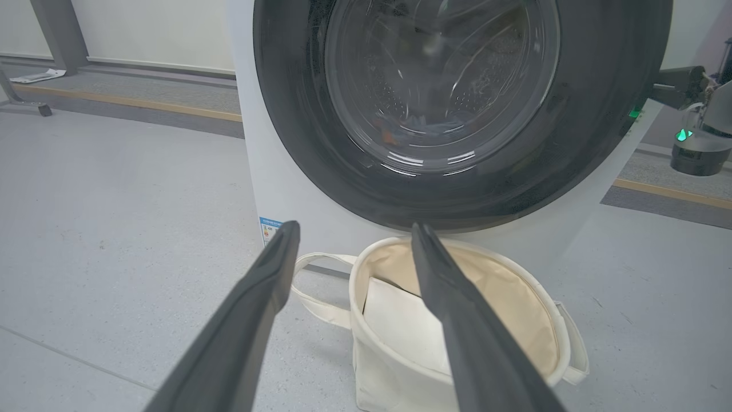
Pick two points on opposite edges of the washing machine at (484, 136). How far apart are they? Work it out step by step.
Physical size ≈ 60.2 cm
Opposite edges: (245, 136), (641, 136)
Size in the image = 641 - 245 = 396 px
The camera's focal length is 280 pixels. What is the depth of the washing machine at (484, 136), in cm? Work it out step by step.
Distance = focal length * physical size / size in the image = 280 * 60.2 / 396 = 42.6 cm
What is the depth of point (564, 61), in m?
0.32
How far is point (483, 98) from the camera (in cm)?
41.2
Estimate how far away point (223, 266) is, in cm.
70.3
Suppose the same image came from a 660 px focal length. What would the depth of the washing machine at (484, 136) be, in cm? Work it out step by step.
Distance = focal length * physical size / size in the image = 660 * 60.2 / 396 = 100.3 cm
